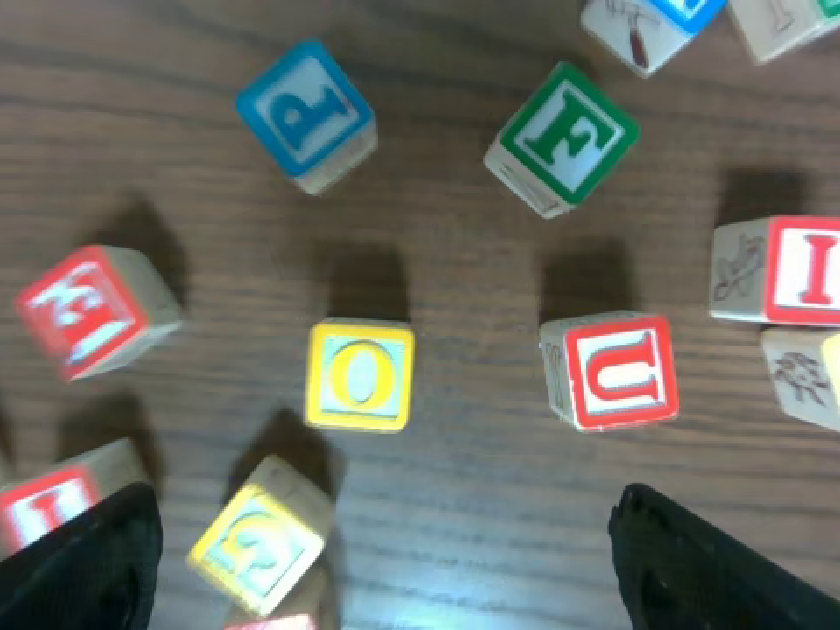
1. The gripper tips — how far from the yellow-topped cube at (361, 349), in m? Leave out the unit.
0.07
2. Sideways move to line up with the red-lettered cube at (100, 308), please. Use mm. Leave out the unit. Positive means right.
-81
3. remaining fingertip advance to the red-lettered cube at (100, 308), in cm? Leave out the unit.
8
